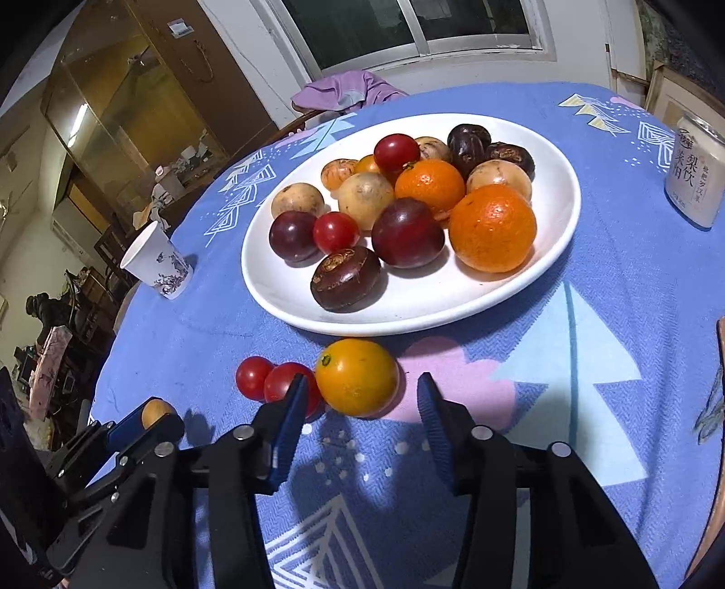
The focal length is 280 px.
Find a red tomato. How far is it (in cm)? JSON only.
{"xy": [335, 229], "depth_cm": 16.9}
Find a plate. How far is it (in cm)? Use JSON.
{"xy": [439, 293], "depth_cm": 14.9}
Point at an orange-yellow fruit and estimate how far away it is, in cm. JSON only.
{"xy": [492, 225], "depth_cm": 11.3}
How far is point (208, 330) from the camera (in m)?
0.222
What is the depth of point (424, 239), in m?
0.140
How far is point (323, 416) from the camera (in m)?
0.142
